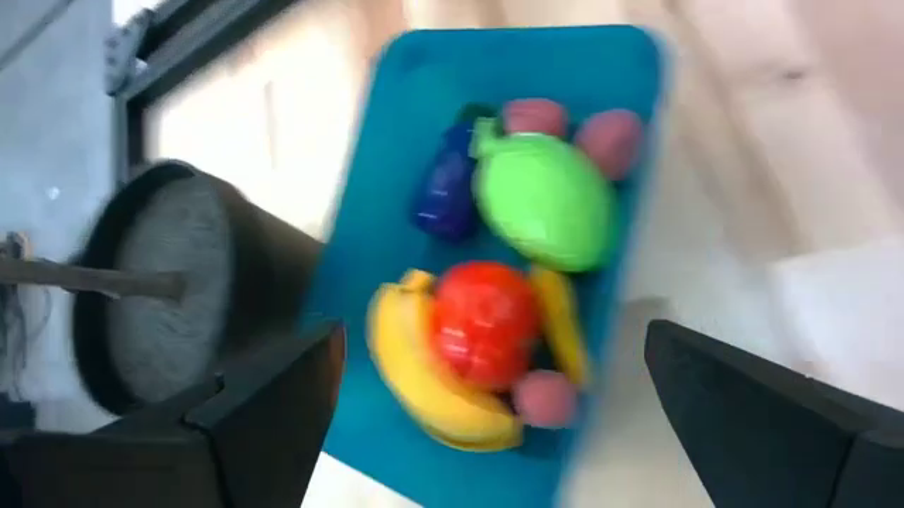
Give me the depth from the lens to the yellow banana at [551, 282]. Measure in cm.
20.5
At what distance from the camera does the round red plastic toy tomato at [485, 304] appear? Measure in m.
0.198
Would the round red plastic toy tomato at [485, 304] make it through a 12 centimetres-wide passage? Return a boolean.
True
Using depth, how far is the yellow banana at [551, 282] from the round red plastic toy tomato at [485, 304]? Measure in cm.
3.2
